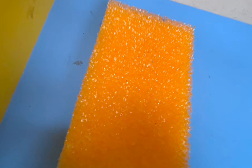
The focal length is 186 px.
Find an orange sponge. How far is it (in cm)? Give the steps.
Pixel: (132, 98)
Edges: (82, 83), (190, 115)
Apparent span = √((190 − 82)² + (115 − 83)²) = 113 px
Physical span ≈ 6.8 cm
Distance = focal length × physical span / apparent span = 186 × 6.8 / 113 = 11.2 cm
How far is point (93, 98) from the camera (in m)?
0.108
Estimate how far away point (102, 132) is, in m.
0.102
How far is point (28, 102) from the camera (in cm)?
11.8
